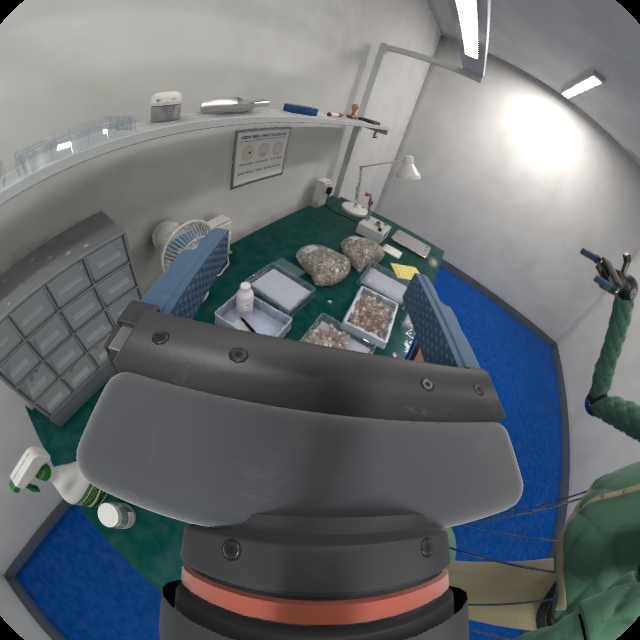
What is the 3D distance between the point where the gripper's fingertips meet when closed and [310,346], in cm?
9.1

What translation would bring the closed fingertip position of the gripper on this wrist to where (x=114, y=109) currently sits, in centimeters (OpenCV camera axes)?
(-46.9, -44.6, 17.5)

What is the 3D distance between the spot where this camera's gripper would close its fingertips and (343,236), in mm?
1163

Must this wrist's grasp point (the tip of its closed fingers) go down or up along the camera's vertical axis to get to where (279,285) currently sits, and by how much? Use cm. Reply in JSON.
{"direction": "up", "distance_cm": 8.5}

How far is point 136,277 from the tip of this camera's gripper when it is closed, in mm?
542

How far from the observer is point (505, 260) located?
2.38 m

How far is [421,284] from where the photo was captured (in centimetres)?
14.1

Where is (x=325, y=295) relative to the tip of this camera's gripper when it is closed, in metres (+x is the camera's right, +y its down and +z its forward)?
(0.018, -0.055, 0.783)

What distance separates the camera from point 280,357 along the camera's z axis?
63mm

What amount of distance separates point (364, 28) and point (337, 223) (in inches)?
44.35

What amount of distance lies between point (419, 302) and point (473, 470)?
0.340 feet

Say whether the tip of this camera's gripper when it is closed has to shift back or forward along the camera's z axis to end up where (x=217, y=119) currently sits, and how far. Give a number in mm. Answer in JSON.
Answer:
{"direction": "forward", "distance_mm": 236}

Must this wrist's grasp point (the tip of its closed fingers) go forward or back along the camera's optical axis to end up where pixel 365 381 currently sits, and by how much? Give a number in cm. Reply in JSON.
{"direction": "back", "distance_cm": 8.6}

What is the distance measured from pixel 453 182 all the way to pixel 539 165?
984mm

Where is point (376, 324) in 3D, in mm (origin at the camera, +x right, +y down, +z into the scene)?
(192, 15, 880)

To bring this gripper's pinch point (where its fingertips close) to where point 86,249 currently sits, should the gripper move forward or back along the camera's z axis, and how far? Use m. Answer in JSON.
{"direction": "forward", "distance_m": 0.196}

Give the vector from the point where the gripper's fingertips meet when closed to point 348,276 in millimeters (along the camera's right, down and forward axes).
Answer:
(113, -141, 888)

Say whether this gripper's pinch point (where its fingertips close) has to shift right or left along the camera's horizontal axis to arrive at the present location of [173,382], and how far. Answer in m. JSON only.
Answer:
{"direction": "left", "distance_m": 0.034}

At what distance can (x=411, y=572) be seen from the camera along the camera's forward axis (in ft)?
0.08

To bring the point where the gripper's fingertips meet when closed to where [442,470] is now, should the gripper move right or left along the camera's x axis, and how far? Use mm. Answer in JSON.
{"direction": "right", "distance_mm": 26}
